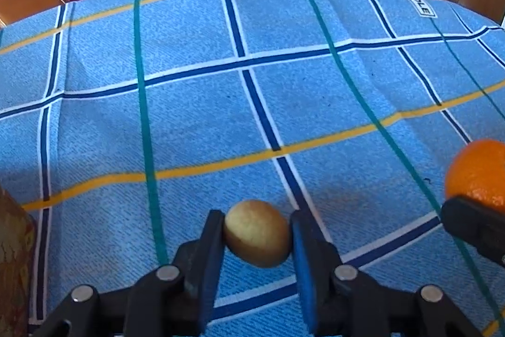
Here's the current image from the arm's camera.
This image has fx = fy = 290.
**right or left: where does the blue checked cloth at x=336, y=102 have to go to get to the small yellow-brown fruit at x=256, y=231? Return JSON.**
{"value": "left"}

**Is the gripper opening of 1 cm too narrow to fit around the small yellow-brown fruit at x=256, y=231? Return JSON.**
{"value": true}

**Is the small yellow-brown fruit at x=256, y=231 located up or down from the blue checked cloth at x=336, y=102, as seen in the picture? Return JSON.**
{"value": "down"}

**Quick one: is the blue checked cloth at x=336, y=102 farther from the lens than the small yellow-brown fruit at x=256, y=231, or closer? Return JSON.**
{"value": "farther"}

